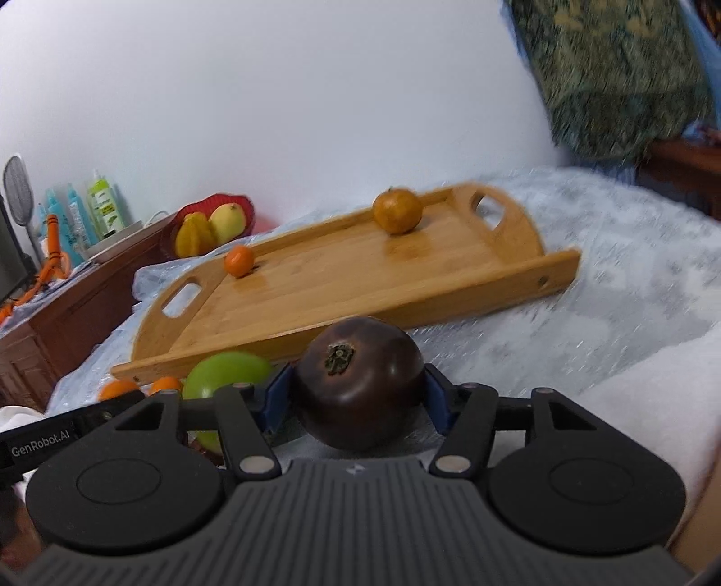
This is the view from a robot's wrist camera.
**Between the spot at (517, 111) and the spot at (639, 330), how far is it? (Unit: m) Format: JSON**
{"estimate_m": 0.672}

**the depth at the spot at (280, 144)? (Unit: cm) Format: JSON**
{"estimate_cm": 70.8}

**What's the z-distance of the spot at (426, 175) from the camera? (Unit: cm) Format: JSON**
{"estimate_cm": 71.7}

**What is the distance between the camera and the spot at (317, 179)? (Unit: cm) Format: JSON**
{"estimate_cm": 74.0}

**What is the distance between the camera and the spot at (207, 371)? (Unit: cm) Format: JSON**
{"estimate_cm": 14.1}

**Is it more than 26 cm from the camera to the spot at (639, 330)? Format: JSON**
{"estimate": false}

